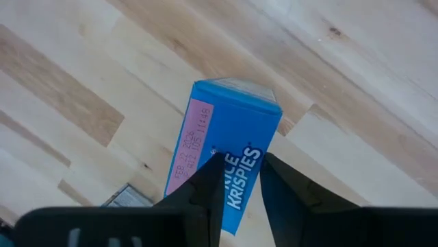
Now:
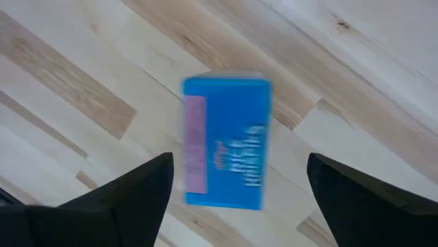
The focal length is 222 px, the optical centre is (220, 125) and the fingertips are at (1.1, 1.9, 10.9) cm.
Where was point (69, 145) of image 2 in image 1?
[52, 153]
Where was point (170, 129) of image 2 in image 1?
[159, 136]
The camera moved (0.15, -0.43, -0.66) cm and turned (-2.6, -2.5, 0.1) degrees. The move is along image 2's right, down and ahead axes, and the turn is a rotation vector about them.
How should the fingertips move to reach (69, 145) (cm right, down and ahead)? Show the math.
In image 1: (52, 153)
Lens distortion: small
With the camera's turn undone = (52, 153) rotated by (2.6, 2.5, -0.1) degrees = (68, 142)
Parallax in y = 142 − 145 = -3 px, too small to triangulate
Estimated depth ≈ 27.8 cm
Right of the camera ≈ -19.2 cm
Down from the camera ≈ 2.6 cm
From the fingertips = (right, down, depth) − fingertips = (-19.2, 2.6, 27.8) − (1.1, 1.9, 10.9) = (-20.3, 0.7, 16.9) cm
If I closed now, would that point be between the fingertips? no
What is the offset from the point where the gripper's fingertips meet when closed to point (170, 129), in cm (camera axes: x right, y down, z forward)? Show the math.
In image 1: (159, 136)
Lens distortion: small
With the camera's turn undone = (159, 136) rotated by (2.6, 2.5, -0.1) degrees = (169, 126)
Parallax in y = 126 − 129 = -3 px, too small to triangulate
Estimated depth ≈ 24.8 cm
Right of the camera = (x − centre x) × depth / focal length = (170 − 220) × 24.8 / 222 = -5.6 cm
Down from the camera = (y − centre y) × depth / focal length = (129 − 125) × 24.8 / 222 = 0.4 cm
From the fingertips = (right, down, depth) − fingertips = (-5.6, 0.4, 24.8) − (1.1, 1.9, 10.9) = (-6.7, -1.5, 13.9) cm
If I closed now, would that point be between the fingertips? no
